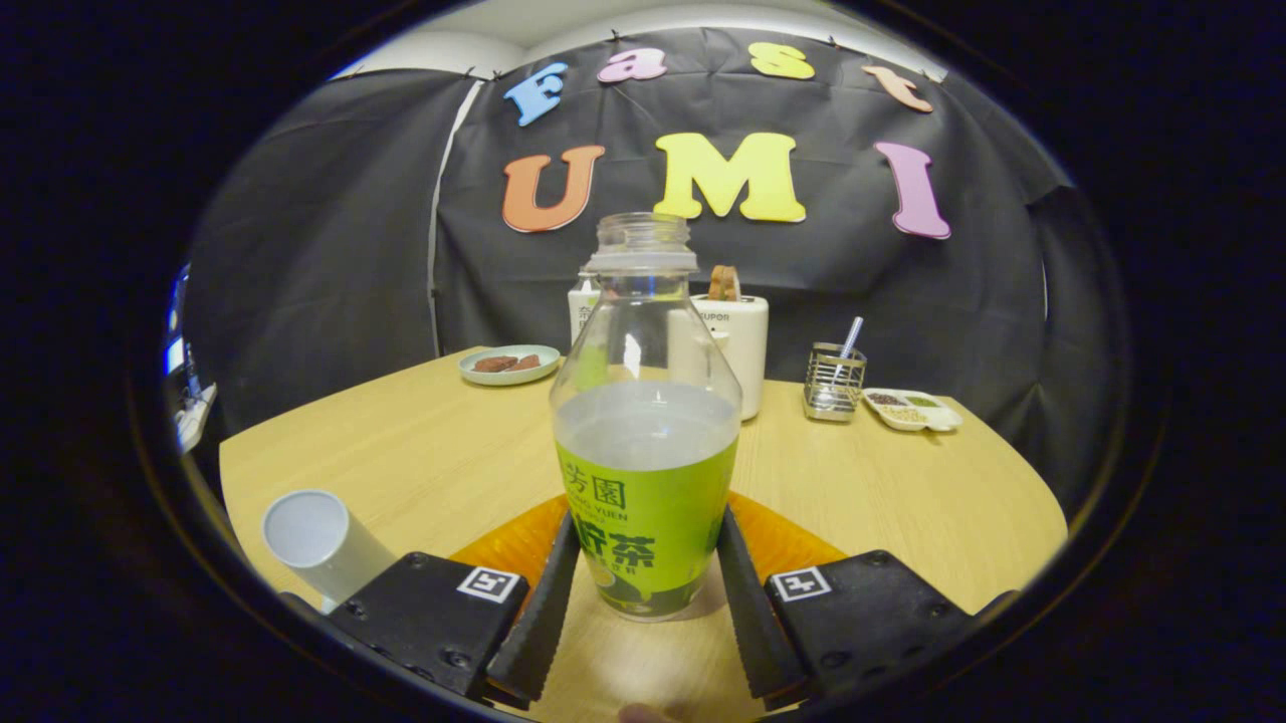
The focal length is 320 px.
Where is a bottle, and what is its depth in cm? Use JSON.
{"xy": [645, 395], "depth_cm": 9.1}
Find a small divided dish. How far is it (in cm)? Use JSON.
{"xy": [912, 410], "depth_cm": 34.3}
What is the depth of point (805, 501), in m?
0.23
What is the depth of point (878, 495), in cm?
21.7
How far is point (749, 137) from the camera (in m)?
0.52
